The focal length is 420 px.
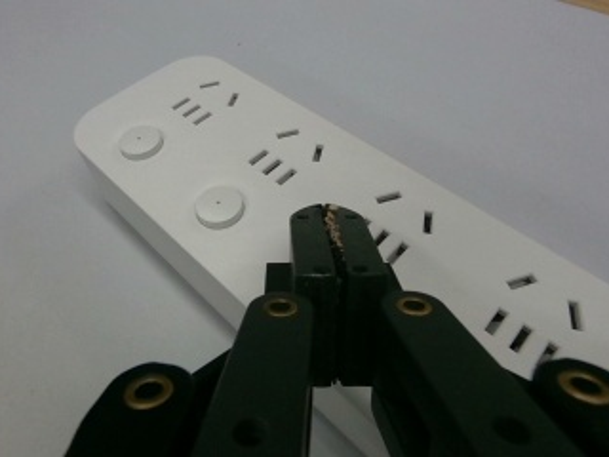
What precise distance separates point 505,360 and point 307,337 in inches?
2.17

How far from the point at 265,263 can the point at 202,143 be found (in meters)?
0.055

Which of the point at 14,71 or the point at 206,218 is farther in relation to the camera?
the point at 14,71

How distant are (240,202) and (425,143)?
0.098 meters

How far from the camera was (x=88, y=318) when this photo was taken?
13.7cm

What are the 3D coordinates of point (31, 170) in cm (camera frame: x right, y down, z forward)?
(-12.3, -2.6, 18.1)

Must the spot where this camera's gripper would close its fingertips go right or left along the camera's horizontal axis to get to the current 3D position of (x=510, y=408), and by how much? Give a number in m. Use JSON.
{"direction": "right", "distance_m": 0.020}

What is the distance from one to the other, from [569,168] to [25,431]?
214mm

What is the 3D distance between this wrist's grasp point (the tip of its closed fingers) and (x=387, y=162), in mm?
40

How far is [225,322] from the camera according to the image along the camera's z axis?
0.445 ft

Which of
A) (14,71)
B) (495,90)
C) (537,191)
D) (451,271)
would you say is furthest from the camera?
(14,71)

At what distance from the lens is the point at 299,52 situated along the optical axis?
22.8 centimetres

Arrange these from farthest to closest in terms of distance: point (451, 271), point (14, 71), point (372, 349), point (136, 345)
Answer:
1. point (14, 71)
2. point (136, 345)
3. point (451, 271)
4. point (372, 349)

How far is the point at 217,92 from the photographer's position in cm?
15.7

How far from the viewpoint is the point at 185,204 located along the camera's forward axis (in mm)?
126

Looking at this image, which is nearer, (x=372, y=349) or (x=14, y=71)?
(x=372, y=349)

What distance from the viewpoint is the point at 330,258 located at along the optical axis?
0.270 ft

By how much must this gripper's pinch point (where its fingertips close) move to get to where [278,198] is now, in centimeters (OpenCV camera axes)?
(-1.3, -1.5, 1.3)

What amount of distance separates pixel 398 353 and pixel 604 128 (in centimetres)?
17.9

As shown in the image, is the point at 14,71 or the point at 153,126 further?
the point at 14,71

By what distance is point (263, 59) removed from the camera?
0.225 m

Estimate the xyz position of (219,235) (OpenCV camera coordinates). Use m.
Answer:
(-0.024, 0.002, 0.119)

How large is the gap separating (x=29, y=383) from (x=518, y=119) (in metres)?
0.218

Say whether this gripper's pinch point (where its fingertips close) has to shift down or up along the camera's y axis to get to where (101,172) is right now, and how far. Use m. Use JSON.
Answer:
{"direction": "up", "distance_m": 0.025}

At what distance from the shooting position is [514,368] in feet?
0.305

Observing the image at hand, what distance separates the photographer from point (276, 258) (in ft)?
0.356

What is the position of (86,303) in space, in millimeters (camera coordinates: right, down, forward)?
(-76, 26, 141)
